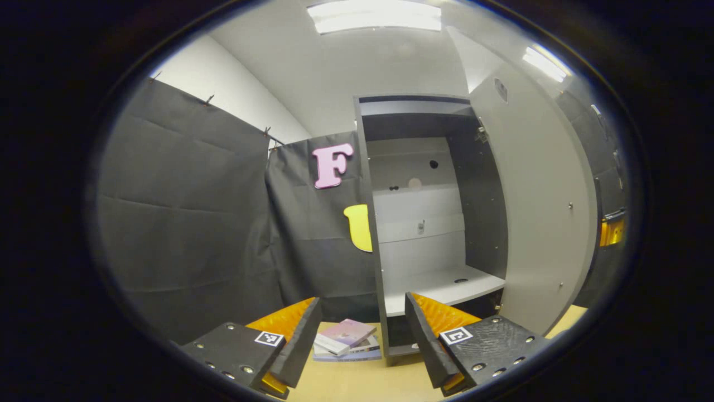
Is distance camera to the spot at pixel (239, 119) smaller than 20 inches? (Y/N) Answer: N.
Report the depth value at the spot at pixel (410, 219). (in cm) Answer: About 66.1 centimetres.
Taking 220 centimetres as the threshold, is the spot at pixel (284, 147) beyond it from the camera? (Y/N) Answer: N.
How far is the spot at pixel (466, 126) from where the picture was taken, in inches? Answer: About 19.0 inches.
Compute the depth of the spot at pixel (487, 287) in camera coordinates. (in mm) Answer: About 351 millimetres.
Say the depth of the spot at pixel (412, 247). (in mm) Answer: About 645 millimetres.
